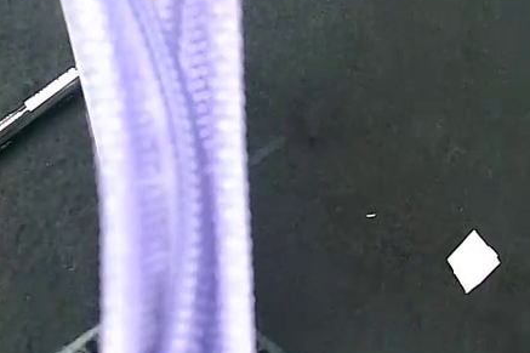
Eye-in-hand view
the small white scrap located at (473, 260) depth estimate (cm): 26.6
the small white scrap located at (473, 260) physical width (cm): 2.1
